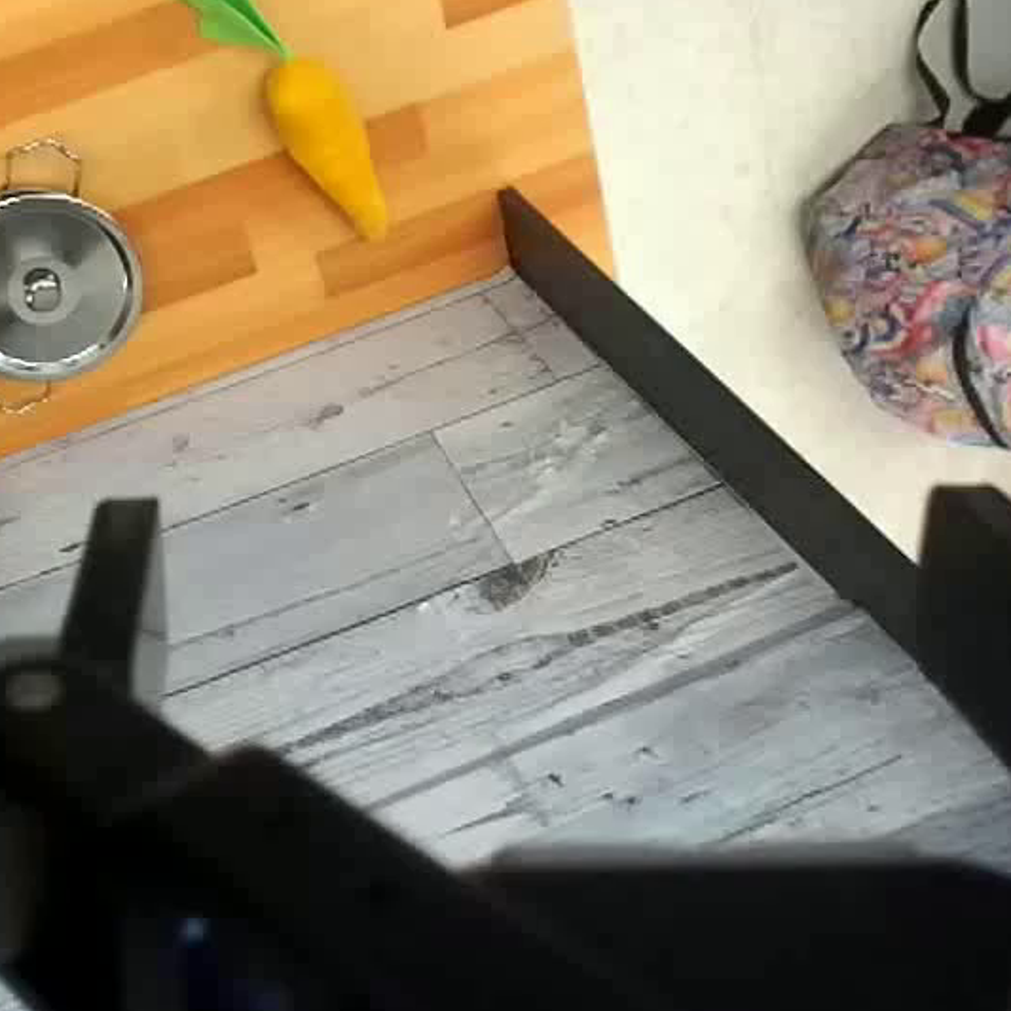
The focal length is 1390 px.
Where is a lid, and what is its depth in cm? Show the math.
Pixel: (4, 272)
Edges: (36, 190), (36, 380)
Apparent size = 380 - 190 = 190 px
True size ≈ 9.4 cm
Depth = focal length × true size / apparent size = 1390 × 9.4 / 190 = 68.8 cm
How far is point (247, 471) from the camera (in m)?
0.666
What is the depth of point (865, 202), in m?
1.345
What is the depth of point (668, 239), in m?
1.415
